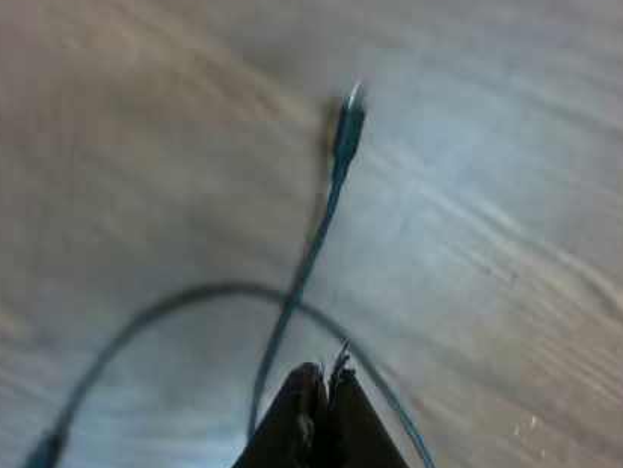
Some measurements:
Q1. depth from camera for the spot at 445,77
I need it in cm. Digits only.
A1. 23.3

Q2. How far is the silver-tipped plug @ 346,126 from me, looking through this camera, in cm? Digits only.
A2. 23.4

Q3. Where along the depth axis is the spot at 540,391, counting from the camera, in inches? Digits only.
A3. 10.1

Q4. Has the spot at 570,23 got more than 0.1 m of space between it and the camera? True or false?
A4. True.

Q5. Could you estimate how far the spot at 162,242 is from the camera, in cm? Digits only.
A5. 24.0

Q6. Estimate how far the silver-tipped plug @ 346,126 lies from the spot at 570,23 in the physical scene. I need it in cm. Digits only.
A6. 12.0

